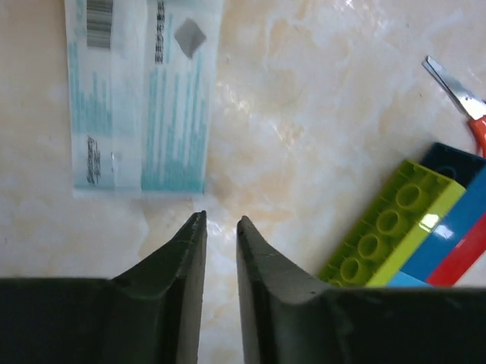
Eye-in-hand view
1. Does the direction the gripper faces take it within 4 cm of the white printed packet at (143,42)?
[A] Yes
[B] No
B
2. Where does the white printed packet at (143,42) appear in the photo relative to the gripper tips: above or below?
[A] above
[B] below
A
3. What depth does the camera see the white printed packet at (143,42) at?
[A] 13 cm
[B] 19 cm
A
